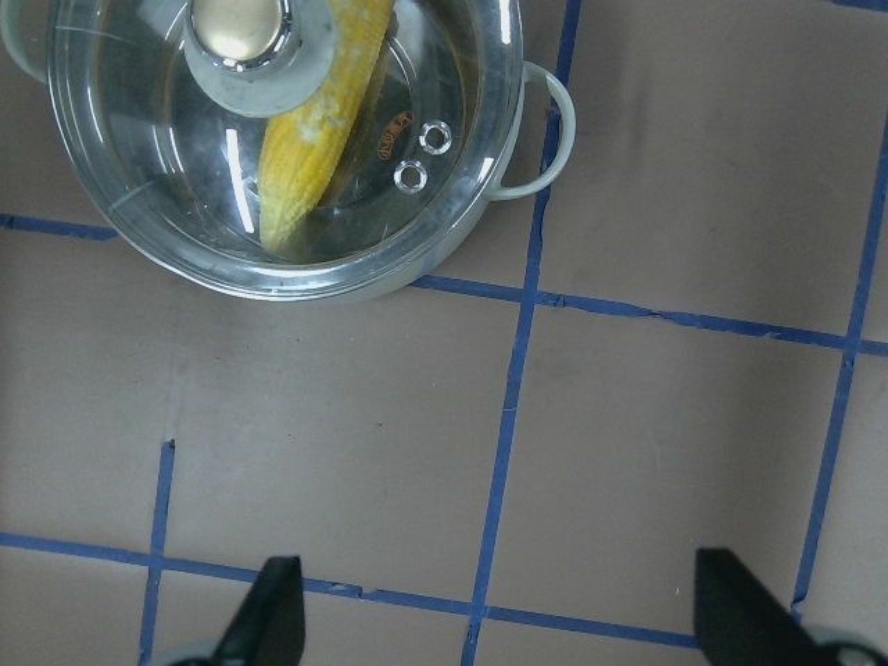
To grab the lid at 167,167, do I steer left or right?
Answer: left
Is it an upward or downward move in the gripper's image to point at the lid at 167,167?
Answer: up
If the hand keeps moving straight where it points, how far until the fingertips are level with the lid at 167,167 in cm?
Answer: 24
